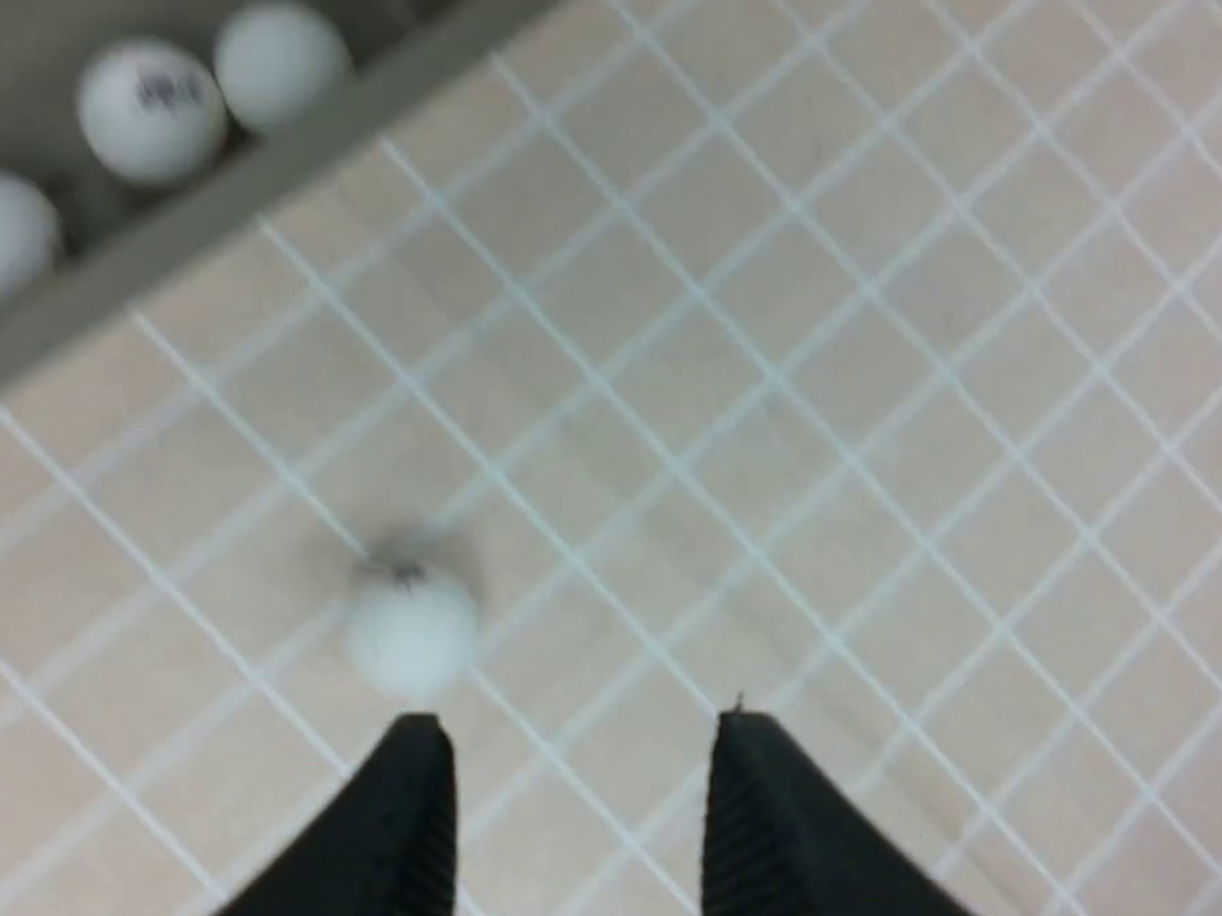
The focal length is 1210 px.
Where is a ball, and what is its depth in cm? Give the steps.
Position in the image: (150, 105)
Edge pixels: (88, 143), (213, 81)
Size in pixels = √((213 − 88)² + (143 − 81)²) = 140 px
Actual size ≈ 3.9 cm
Depth = focal length × actual size / size in pixels = 1210 × 3.9 / 140 = 33.7 cm
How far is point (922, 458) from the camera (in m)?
0.41
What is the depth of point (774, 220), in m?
0.41
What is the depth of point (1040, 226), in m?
0.44
